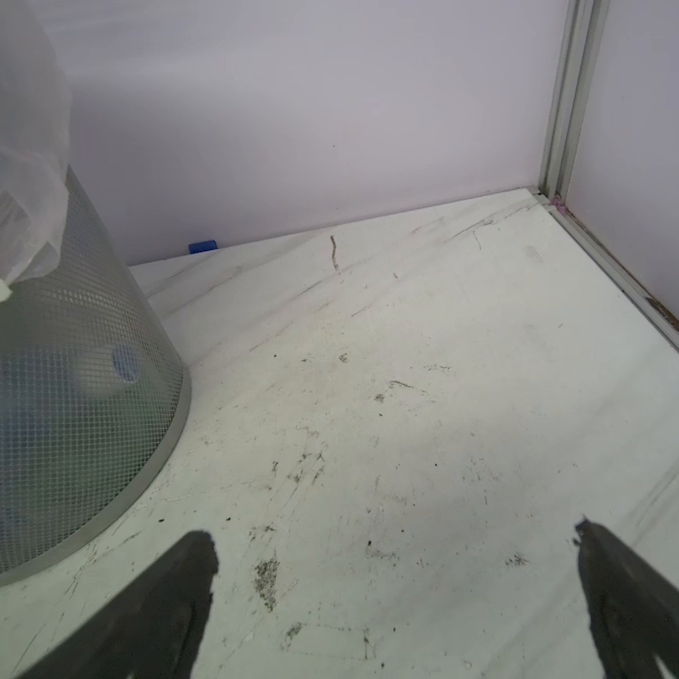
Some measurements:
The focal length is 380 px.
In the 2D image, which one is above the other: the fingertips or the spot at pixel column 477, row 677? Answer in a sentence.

The fingertips appear above the spot at pixel column 477, row 677 in the 2D image.

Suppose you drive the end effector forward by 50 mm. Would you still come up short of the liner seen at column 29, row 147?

Yes.

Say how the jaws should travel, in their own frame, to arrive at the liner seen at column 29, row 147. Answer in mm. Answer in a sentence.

It's 160 mm left, 78 mm up and 126 mm forward in the gripper's frame.

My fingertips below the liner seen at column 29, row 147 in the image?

Yes.

